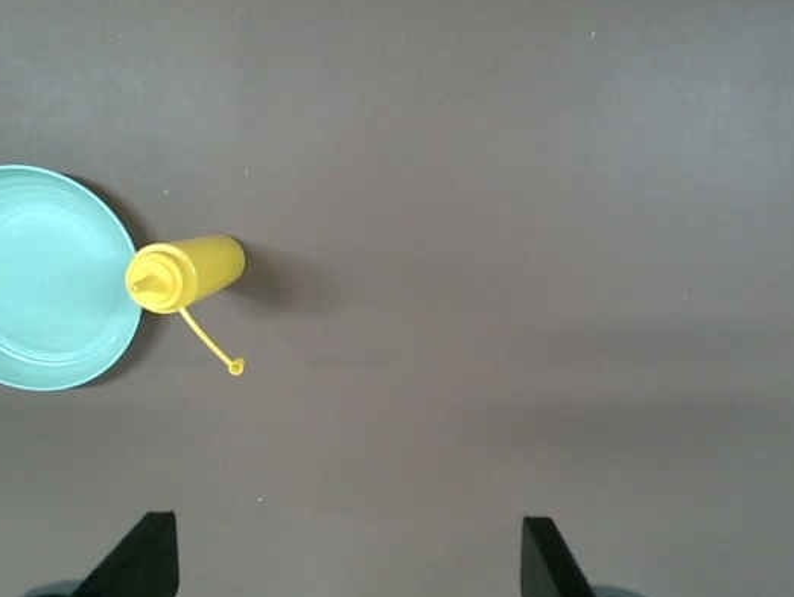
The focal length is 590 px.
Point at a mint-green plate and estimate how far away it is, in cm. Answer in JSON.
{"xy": [22, 255], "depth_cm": 52.3}
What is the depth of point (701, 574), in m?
0.592
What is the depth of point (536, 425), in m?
0.559
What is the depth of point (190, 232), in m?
0.525
